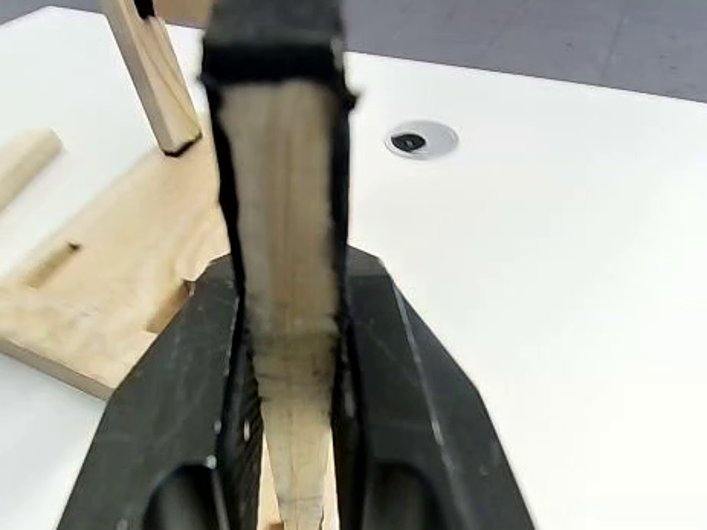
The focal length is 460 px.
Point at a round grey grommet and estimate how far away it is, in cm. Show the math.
Position in the image: (416, 139)
Edge pixels: (387, 140), (457, 140)
Apparent span = 457 − 387 = 70 px
True span ≈ 5.6 cm
Depth = focal length × true span ÷ apparent span = 460 × 5.6 ÷ 70 = 36.8 cm
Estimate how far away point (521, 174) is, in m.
0.333
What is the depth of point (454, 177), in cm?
34.0
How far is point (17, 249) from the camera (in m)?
0.329
